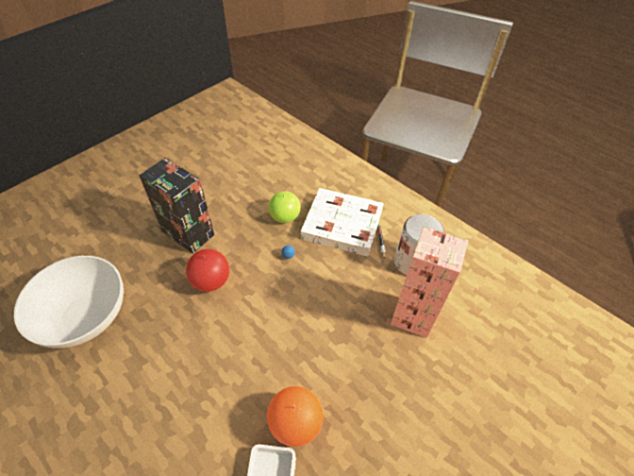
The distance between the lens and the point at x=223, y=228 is 92.2 centimetres.
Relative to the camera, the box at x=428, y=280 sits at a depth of 65.3 centimetres.
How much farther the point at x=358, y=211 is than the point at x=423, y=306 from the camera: 21.5 centimetres.
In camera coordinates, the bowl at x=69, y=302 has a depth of 79.7 centimetres.
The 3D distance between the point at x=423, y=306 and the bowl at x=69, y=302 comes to 64.2 centimetres.
